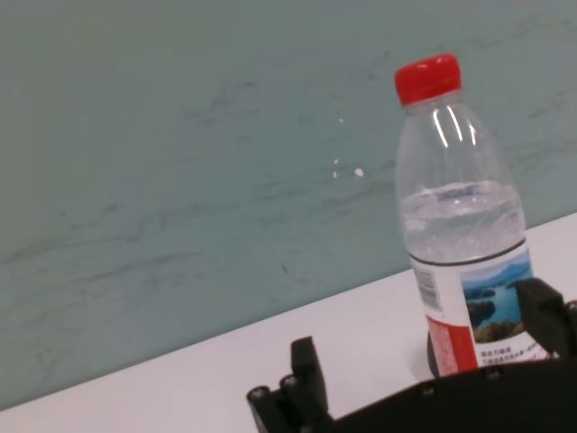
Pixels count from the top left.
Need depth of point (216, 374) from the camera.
Its depth is about 20 in.
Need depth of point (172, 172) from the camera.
Its depth is about 21 in.
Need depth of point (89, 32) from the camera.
Its depth is about 19 in.
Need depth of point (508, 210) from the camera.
Its depth is about 11 in.
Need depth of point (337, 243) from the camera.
Its depth is about 23 in.
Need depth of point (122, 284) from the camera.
Its depth is about 22 in.
